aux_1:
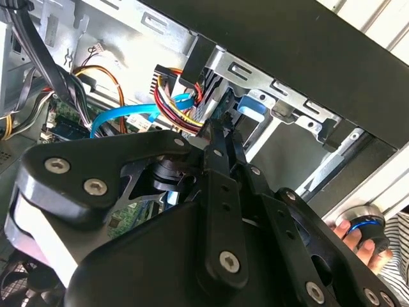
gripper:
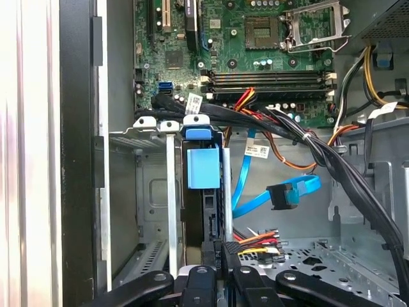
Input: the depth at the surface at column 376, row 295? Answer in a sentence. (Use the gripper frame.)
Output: That's 7.8 inches.
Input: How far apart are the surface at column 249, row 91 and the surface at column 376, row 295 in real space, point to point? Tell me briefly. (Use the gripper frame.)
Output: Looks like 8.0 inches.
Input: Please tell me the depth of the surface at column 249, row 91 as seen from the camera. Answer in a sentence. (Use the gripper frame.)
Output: The surface at column 249, row 91 sits about 9.8 inches away.
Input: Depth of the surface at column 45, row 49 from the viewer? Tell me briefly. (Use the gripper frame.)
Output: Somewhere near 13.0 inches.
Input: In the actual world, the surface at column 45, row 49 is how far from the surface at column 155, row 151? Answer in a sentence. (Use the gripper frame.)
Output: It comes to 7.9 inches.
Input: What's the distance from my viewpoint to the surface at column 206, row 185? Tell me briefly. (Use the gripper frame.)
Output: Depth: 6.6 inches.
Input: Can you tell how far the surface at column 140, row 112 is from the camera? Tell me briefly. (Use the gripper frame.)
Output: 10.7 inches or so.
